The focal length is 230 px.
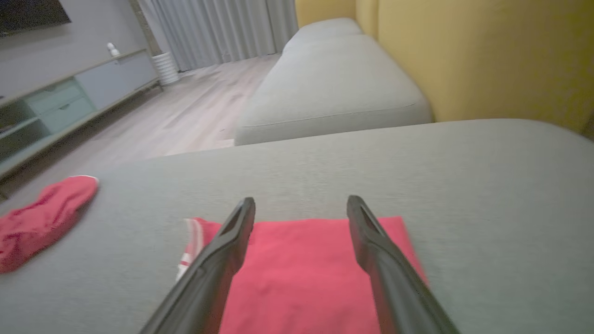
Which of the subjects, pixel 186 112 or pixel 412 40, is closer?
pixel 412 40

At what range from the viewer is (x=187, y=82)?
3026 millimetres

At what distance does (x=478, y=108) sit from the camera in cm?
50.1

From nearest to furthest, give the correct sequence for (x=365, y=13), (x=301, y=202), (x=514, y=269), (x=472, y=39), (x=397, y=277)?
(x=397, y=277) < (x=514, y=269) < (x=301, y=202) < (x=472, y=39) < (x=365, y=13)

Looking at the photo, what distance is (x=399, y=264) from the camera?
0.072 metres

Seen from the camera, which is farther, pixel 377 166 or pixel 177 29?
pixel 177 29

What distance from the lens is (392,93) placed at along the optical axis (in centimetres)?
62.4

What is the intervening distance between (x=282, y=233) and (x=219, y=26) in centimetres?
405.7

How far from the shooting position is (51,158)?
182.1 cm

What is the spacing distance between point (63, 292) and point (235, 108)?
1756 millimetres

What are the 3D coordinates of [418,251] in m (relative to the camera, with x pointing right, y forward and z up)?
(0.119, 0.223, -0.064)

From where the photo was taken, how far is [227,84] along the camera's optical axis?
2506 millimetres

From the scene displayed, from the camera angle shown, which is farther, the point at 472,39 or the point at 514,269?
the point at 472,39

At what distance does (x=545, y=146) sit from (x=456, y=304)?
30.5 centimetres

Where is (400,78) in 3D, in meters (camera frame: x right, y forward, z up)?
(0.316, 0.693, 0.328)

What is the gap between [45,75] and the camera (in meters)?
1.880

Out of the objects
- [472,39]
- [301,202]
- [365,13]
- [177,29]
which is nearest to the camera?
[301,202]

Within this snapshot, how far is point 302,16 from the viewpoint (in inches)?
95.78

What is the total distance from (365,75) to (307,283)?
28.43 inches

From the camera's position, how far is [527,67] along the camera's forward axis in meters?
0.427

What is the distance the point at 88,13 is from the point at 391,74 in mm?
3277

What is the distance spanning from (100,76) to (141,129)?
77.3 cm

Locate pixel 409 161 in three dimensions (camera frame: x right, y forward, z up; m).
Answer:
(0.161, 0.329, 0.035)
